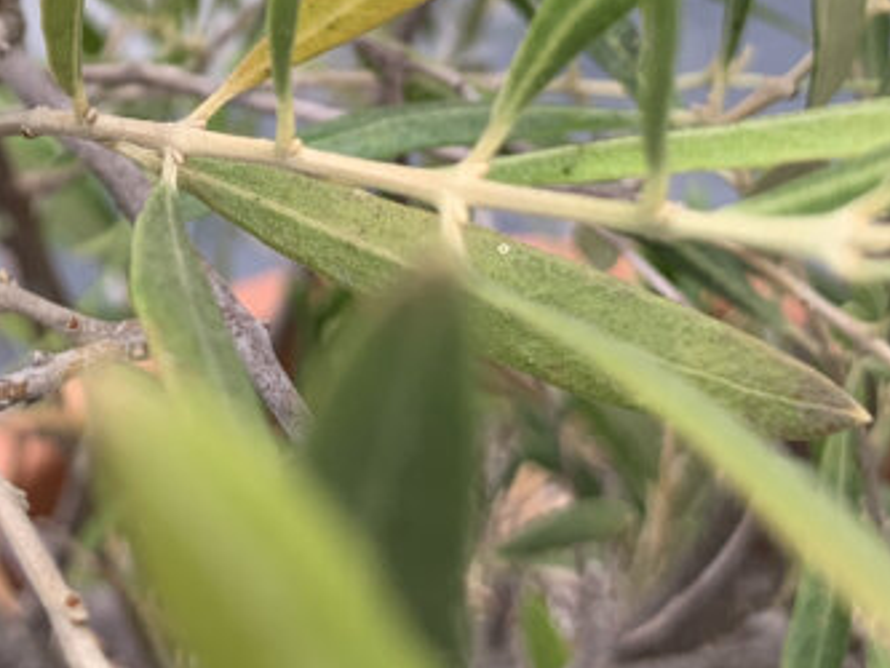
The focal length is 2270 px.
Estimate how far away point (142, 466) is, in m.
0.11
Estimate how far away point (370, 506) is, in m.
0.12
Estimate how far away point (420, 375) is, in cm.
11.8
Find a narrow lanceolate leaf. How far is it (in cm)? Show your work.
Position in the image: (546, 279)
Edge pixels: (183, 172), (861, 418)
Size in the image = √((861 - 183)² + (418 - 172)²) = 721 px
Real size ≈ 5.7 cm
Distance from the camera = focal length · real size / size in the image = 2270 · 5.7 / 721 = 17.9 cm
